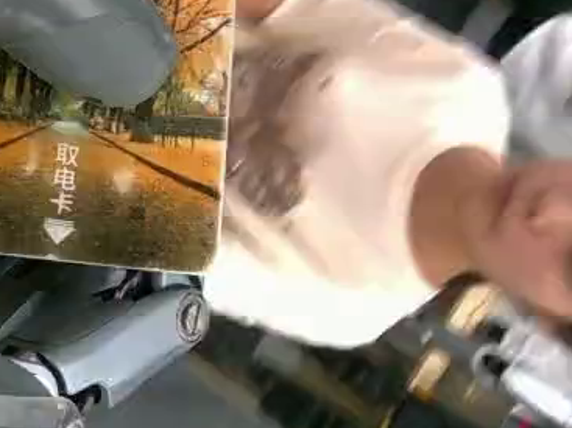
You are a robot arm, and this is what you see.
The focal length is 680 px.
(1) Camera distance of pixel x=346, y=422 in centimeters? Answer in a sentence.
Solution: Pixel x=346, y=422 sits 183.9 centimetres from the camera.
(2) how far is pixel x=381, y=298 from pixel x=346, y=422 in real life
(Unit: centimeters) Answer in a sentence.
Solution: As the crow flies, pixel x=346, y=422 to pixel x=381, y=298 is 118.4 centimetres.
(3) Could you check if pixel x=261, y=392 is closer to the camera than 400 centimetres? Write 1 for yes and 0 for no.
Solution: 1
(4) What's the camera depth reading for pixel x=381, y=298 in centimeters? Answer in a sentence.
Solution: In camera coordinates, pixel x=381, y=298 has a depth of 74.5 centimetres.
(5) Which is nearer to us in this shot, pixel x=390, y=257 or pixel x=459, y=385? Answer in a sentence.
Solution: Of the two, pixel x=390, y=257 and pixel x=459, y=385, the one nearest the camera is pixel x=390, y=257.
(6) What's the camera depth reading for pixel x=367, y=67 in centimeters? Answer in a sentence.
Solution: In this image, the depth of pixel x=367, y=67 is roughly 74.5 centimetres.
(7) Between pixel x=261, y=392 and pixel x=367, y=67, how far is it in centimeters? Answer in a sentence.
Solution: The estimated distance from pixel x=261, y=392 to pixel x=367, y=67 is 140.1 centimetres.
